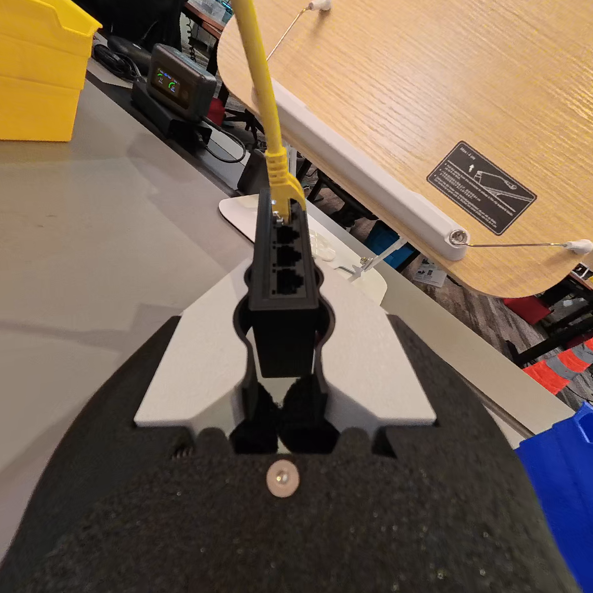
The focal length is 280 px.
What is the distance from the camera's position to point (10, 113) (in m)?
0.198

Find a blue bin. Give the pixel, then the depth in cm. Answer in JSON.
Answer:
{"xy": [578, 492], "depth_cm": 16.3}

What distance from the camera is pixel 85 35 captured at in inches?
7.74

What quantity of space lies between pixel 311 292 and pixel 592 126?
0.263 meters

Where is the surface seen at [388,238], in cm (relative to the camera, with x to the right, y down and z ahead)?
(70.7, -46.5, 217.0)

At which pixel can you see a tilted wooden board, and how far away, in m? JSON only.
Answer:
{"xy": [457, 65], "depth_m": 0.213}

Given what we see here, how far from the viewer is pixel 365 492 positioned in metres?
0.049

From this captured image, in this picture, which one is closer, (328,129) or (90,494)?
(90,494)

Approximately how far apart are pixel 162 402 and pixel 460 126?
0.267 meters

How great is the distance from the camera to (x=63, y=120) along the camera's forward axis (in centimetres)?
23.0

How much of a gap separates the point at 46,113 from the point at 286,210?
0.831 feet

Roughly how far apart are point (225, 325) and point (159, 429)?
3.6 cm

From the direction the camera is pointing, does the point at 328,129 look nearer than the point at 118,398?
No

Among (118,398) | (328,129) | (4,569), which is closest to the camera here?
(4,569)

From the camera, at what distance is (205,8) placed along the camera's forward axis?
211.9 centimetres

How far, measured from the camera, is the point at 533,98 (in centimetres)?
20.7

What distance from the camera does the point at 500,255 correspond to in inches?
8.30

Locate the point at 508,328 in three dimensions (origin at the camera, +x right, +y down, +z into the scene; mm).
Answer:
(2247, 326, 3045)

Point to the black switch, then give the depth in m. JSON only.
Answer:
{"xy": [284, 336], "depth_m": 0.104}

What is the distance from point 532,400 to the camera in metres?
0.412
